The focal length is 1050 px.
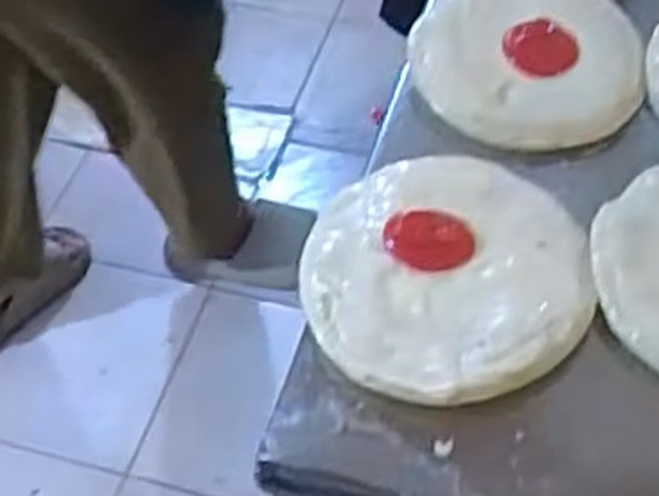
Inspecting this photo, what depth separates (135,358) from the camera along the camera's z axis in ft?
4.893

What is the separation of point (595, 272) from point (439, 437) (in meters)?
0.125

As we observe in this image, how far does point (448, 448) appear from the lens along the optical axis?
519mm

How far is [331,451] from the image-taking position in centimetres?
52.1

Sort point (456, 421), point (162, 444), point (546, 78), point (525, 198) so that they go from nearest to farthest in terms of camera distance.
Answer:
point (456, 421), point (525, 198), point (546, 78), point (162, 444)

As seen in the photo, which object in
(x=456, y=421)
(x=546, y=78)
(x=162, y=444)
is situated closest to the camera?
(x=456, y=421)

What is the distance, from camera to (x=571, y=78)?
2.140 feet

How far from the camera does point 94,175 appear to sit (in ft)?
5.160

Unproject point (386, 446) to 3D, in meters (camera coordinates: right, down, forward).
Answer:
(0.028, 0.097, 0.521)

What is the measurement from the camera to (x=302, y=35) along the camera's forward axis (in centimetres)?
187.9

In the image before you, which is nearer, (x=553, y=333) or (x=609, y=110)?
(x=553, y=333)

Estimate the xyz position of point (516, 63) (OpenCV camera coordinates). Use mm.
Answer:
(119, -117, 662)

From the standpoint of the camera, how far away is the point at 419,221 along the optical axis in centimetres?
57.6

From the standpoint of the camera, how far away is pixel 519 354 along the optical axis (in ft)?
1.733

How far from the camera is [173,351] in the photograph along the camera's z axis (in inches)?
58.62

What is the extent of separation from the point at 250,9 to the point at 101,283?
61.6 cm

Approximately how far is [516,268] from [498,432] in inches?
3.56

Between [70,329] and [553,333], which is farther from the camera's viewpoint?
[70,329]

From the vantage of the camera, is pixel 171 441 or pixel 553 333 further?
pixel 171 441

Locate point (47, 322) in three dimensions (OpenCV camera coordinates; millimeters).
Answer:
(-408, 108, 1530)

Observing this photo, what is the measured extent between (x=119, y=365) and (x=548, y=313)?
103.4cm

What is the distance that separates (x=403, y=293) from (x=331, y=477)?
10.2 centimetres

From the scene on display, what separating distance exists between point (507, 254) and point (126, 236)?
1067 mm
